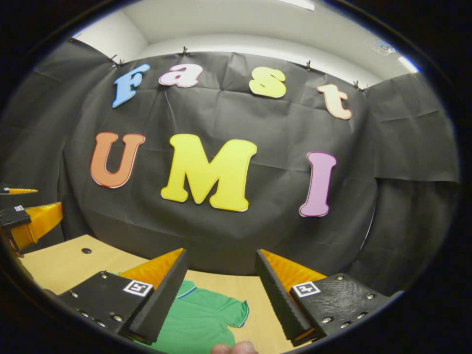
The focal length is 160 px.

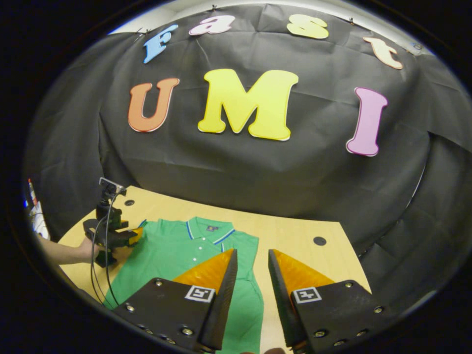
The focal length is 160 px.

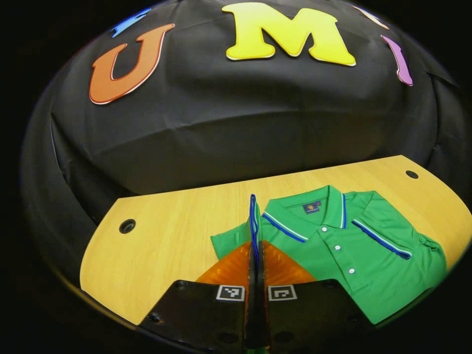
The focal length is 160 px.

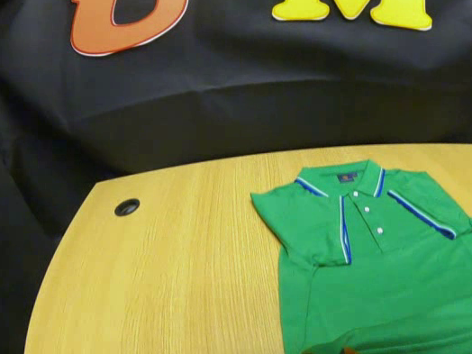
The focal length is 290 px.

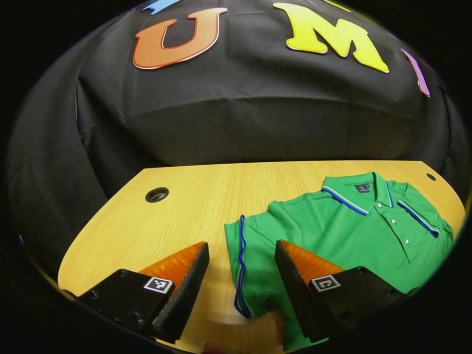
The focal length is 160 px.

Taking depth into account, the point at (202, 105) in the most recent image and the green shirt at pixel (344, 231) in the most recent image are 39.4 centimeters apart.
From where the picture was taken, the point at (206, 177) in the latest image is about 34.1 centimeters away.
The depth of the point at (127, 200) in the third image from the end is 40.3 centimeters.
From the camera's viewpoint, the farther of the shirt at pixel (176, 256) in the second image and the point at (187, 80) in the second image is the point at (187, 80) in the second image.
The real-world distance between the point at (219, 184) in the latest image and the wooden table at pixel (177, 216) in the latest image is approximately 11.4 centimeters.
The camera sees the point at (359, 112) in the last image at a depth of 28.8 centimeters.
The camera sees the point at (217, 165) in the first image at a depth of 60.0 centimeters.
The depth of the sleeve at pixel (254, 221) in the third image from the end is 16.8 centimeters.
